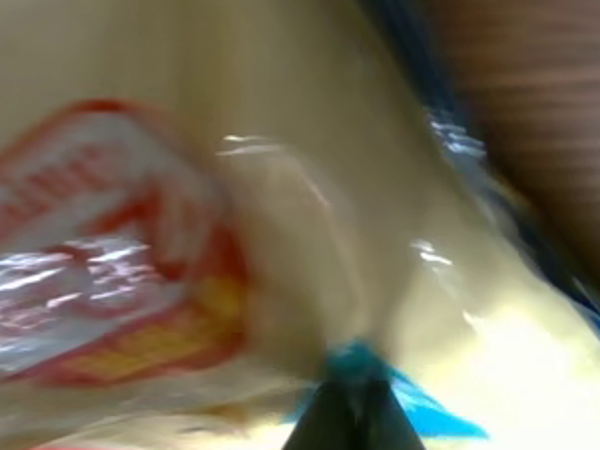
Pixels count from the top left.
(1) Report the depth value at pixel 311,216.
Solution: 3.3 inches
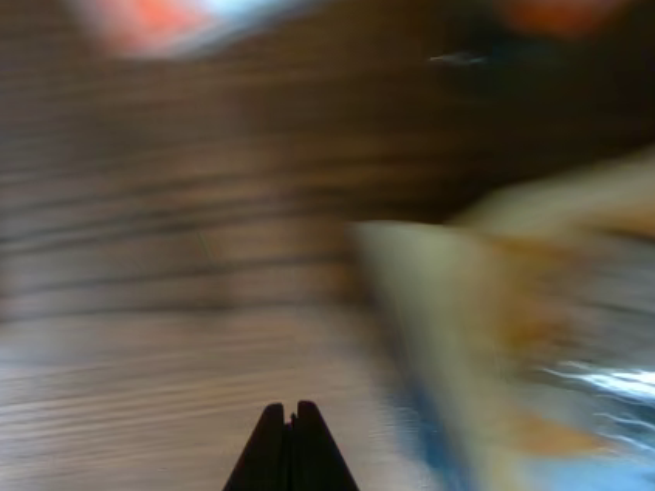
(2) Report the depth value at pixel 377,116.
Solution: 3.8 inches
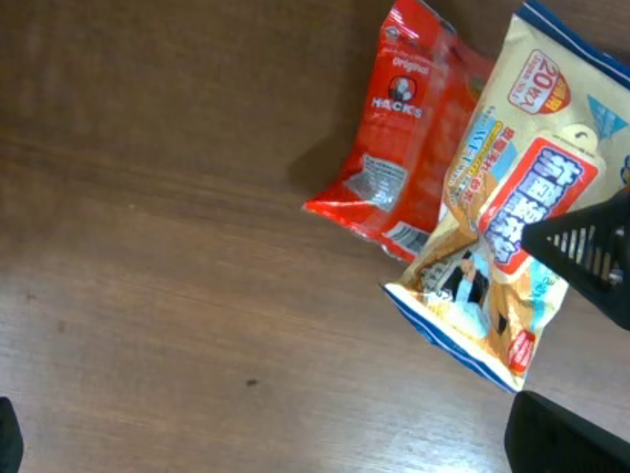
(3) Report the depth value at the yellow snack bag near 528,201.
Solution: 13.0 inches
